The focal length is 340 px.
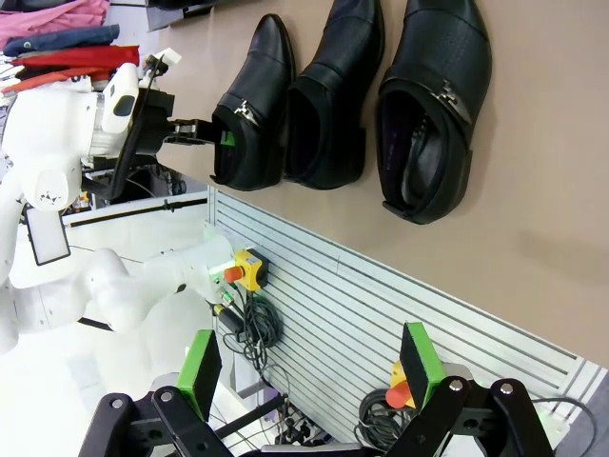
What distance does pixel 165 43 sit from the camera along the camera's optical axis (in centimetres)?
76.8

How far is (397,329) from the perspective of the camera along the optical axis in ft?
1.997

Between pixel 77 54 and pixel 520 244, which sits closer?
pixel 520 244

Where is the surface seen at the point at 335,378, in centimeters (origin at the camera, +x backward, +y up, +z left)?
(-77.1, -34.1, -7.3)

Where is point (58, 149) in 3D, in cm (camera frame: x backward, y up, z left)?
(-34.7, 10.8, 31.0)

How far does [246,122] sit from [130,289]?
52.1cm

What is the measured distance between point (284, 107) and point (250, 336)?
27.35 inches

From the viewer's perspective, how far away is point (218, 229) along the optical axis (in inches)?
39.96

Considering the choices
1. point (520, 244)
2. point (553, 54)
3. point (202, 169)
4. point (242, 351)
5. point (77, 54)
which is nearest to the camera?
point (553, 54)

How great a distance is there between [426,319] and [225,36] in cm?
63.7

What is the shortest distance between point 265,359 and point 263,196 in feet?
1.787

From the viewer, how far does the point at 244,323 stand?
95.8 centimetres

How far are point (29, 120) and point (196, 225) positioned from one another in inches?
37.81

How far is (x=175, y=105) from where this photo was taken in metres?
0.777

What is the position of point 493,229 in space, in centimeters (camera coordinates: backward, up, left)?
(-32.3, 0.5, -19.6)

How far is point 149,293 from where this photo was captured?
77.7 cm

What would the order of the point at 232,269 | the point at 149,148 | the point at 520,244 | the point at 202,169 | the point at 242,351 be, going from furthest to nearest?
the point at 242,351
the point at 232,269
the point at 202,169
the point at 149,148
the point at 520,244

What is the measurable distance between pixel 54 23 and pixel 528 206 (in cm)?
206.4

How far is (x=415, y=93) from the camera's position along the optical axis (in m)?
0.257

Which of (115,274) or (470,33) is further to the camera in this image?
(115,274)

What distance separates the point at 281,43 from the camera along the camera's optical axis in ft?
1.441

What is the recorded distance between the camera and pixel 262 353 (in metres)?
0.928

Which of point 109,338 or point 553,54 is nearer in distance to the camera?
point 553,54
